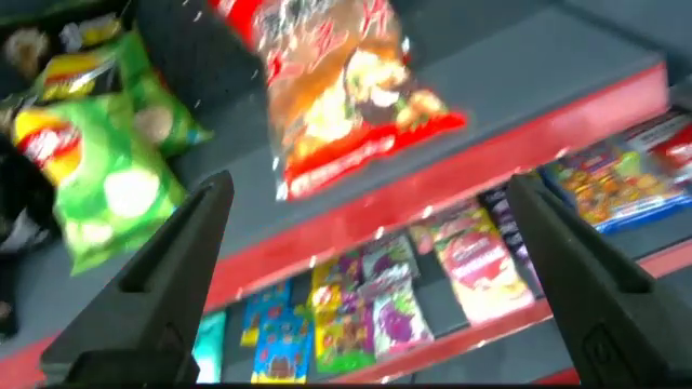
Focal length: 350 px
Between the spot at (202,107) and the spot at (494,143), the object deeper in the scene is the spot at (202,107).
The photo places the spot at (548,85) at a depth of twelve inches.
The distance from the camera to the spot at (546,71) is twelve inches.
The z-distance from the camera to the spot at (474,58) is fourteen inches.
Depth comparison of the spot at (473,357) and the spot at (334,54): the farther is the spot at (473,357).
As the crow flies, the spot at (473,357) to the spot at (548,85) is thirty-one inches.
